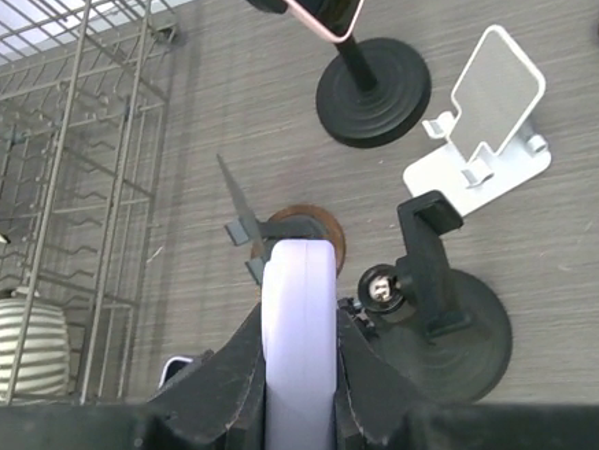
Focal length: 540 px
dist point (162, 6) to point (202, 259) (centimetres)? Format: JSON
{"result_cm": 34.9}
For this image, determine the depth of point (531, 81). Give it in centimetres. Format: JSON
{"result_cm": 33.6}
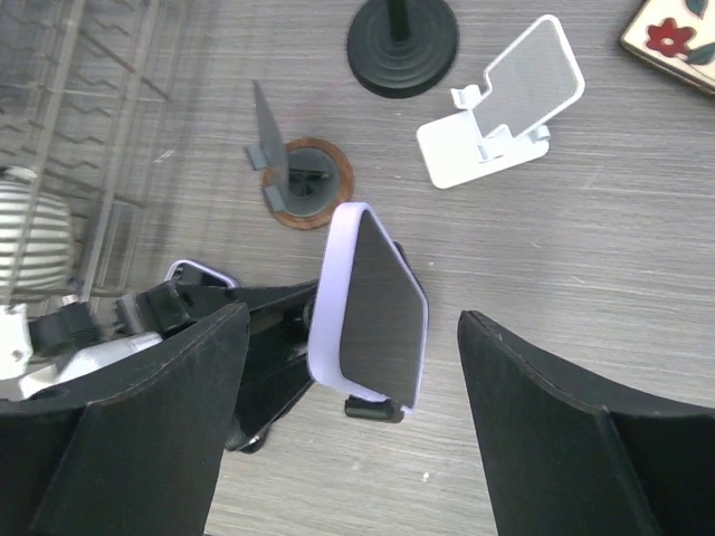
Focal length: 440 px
dist point (302, 515) to point (93, 51) (centimetres)? Format: JSON
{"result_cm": 54.6}
For this image, determine the depth of point (248, 500). Give it in centimetres. Format: JSON
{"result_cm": 41.5}
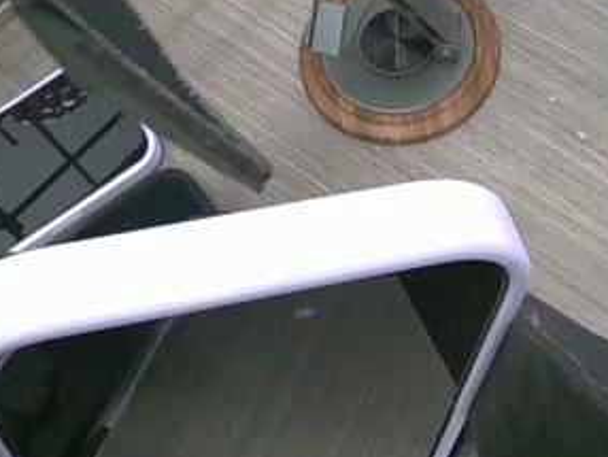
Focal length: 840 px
dist point (390, 294) to point (555, 415) (centimetres)? Format: JSON
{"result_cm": 2.4}
For this image, determine the depth of point (390, 294). Give it in centimetres. Format: JSON
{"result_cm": 10.5}
